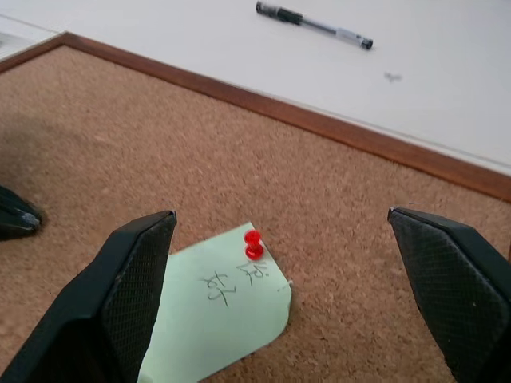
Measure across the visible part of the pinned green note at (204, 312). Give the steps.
Actual span ~ 4.9 cm
Opposite edges: (173, 255), (232, 363)
Span in pixels = sqrt((232 - 173)**2 + (363 - 255)**2) = 123 px
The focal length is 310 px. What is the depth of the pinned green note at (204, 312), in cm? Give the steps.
Depth = focal length * actual span / span in pixels = 310 * 4.9 / 123 = 12.3 cm
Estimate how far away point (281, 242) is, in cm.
13.6
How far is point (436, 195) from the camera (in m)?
0.150
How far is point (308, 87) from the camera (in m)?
0.244
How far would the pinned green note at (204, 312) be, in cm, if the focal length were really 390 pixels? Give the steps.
Depth = focal length * actual span / span in pixels = 390 * 4.9 / 123 = 15.5 cm
